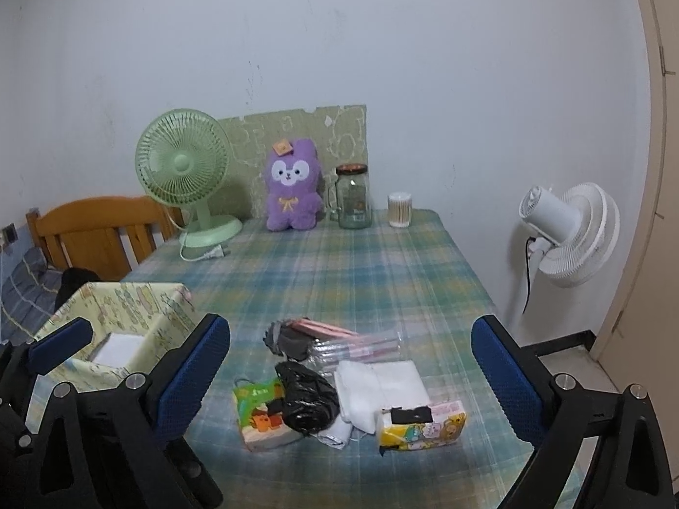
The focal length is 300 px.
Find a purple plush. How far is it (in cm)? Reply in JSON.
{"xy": [291, 175], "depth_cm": 67.6}
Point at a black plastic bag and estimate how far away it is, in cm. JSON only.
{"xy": [310, 404], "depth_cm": 22.6}
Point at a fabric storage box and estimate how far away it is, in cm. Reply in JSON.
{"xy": [109, 309], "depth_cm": 32.2}
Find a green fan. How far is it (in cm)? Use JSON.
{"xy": [183, 153], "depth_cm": 52.7}
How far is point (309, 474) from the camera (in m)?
0.196
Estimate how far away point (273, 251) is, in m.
0.604
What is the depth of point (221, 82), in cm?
65.8
